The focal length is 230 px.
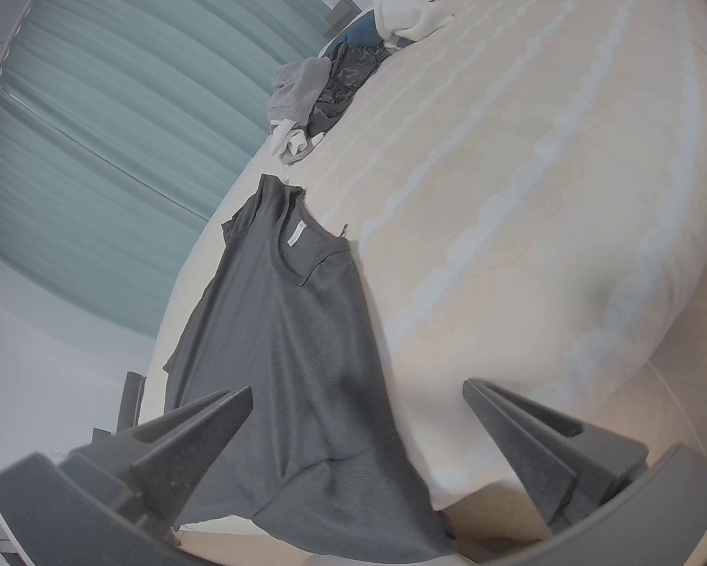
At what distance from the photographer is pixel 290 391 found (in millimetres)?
167

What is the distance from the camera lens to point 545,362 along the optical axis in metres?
0.075

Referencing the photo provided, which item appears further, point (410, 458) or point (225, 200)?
point (225, 200)

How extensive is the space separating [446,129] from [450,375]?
0.187 metres

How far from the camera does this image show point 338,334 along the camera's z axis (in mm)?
150

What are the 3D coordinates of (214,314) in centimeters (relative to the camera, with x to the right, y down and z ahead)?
(-23.4, 5.4, 35.4)

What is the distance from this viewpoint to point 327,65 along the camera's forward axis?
13.65 inches

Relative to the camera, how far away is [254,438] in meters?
0.174

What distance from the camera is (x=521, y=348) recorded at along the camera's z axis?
83 mm

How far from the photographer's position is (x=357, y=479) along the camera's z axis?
0.325ft

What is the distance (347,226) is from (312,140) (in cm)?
27.8

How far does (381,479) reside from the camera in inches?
3.65

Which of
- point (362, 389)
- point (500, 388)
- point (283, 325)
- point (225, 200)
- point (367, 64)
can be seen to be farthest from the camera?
point (225, 200)

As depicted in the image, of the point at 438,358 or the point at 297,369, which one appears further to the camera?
the point at 297,369

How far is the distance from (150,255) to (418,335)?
2199 mm

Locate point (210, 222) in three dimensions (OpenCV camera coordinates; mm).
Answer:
(-803, -333, 1146)

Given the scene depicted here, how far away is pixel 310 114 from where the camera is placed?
342 millimetres

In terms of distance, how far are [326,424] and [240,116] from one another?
1.691m

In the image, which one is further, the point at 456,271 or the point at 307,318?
the point at 307,318

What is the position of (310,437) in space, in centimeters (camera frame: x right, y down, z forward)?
(-2.8, 10.2, 13.5)

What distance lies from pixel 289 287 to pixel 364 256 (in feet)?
0.274

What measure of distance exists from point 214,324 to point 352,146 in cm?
33.7

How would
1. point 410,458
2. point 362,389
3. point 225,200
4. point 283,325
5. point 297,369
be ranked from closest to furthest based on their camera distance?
point 410,458 < point 362,389 < point 297,369 < point 283,325 < point 225,200
